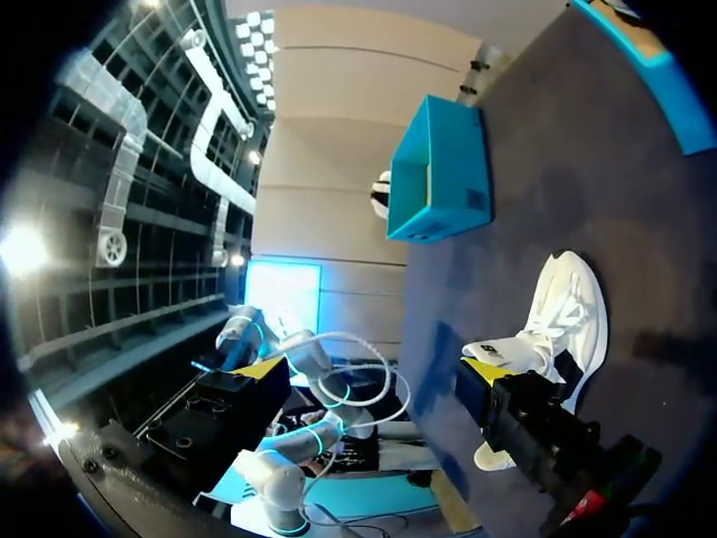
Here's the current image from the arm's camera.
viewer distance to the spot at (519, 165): 0.33 meters
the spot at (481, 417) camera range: 0.08 meters
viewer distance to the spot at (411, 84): 1.57 meters
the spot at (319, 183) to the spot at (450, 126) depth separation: 1.57 meters
